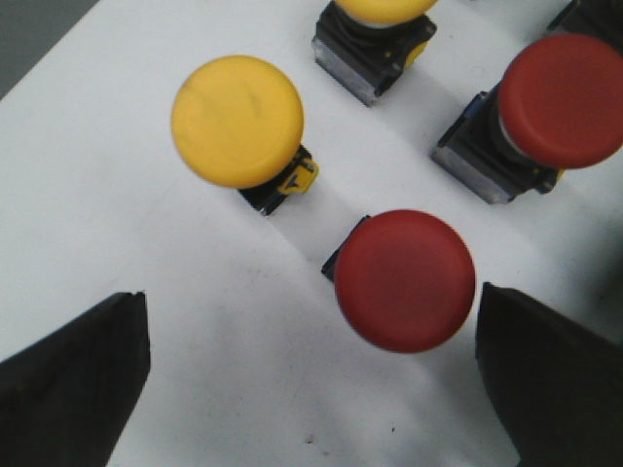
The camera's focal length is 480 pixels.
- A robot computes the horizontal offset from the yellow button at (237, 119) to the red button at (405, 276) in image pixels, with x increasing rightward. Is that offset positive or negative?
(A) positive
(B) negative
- A
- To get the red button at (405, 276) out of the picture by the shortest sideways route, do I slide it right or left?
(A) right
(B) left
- A
